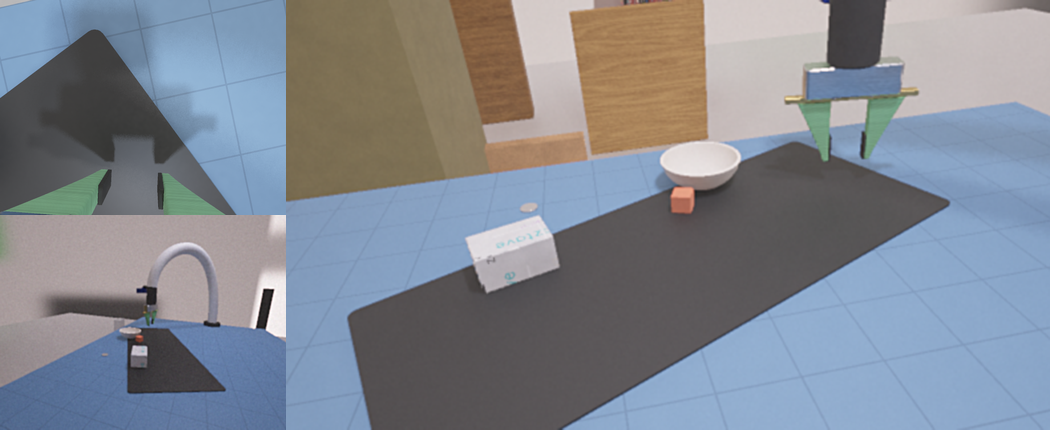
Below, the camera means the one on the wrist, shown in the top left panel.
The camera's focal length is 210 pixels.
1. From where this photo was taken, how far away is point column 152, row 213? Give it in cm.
16.7 cm
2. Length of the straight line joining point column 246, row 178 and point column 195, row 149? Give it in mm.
46 mm
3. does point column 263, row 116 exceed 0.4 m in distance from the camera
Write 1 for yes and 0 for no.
0
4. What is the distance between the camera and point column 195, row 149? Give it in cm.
16.8 cm
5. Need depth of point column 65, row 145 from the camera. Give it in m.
0.166 m
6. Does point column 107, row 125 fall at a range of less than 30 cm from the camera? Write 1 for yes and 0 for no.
1
